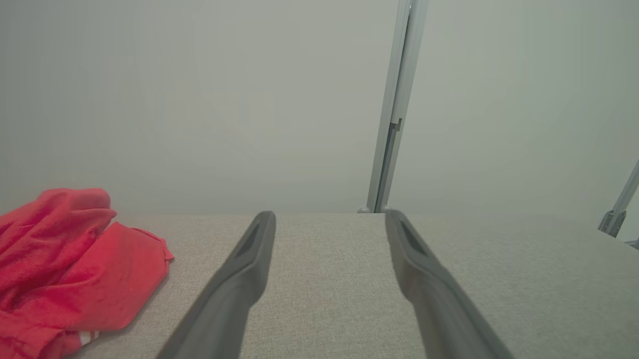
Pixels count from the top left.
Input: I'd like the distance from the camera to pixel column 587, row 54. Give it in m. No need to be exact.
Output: 0.73
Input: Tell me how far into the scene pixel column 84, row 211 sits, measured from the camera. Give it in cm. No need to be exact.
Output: 24
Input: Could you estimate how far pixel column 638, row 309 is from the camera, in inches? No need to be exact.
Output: 11
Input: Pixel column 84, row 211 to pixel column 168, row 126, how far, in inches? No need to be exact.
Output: 17
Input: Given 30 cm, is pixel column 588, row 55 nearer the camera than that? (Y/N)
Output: N
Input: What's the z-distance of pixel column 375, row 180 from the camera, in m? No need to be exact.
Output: 0.79
